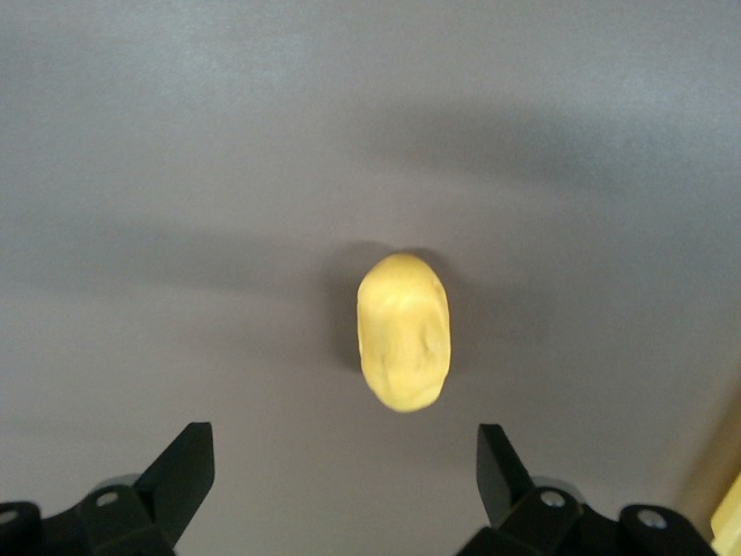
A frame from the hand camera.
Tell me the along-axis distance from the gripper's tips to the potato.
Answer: 4.8 cm
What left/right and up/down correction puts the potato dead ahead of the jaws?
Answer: Right 2.3 cm; up 5.0 cm
